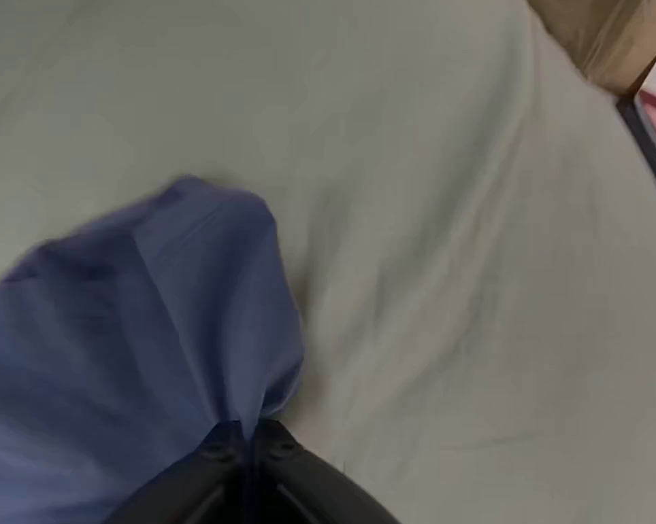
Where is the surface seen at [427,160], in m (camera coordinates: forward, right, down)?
(0.178, 0.048, -0.048)

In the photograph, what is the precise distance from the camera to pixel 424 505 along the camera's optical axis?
12.4 cm

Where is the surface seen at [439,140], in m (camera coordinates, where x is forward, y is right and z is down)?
(0.184, 0.057, -0.060)

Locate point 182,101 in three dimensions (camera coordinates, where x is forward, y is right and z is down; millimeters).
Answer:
(170, -69, -80)

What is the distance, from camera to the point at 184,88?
0.17 metres

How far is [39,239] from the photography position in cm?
13.4

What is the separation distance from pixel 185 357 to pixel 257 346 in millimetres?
28

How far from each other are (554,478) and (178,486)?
153mm

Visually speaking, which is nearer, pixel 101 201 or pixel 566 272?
pixel 101 201

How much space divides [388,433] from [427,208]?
0.09 meters

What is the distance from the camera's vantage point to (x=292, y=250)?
150 mm

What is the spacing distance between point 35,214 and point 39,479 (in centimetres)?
11.5

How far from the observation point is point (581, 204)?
0.616 ft

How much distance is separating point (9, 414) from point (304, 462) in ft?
0.38

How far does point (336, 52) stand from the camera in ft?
0.65

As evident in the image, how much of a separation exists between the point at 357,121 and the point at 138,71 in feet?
0.39

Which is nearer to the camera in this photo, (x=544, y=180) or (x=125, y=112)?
(x=125, y=112)

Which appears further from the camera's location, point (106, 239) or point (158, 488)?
point (106, 239)

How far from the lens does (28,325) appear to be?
4.63 inches

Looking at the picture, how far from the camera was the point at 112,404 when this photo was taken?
0.12m

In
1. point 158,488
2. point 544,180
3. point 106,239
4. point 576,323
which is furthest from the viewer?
point 544,180

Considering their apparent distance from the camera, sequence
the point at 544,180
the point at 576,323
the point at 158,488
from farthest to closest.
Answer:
the point at 544,180, the point at 576,323, the point at 158,488

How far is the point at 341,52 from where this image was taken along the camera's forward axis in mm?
199
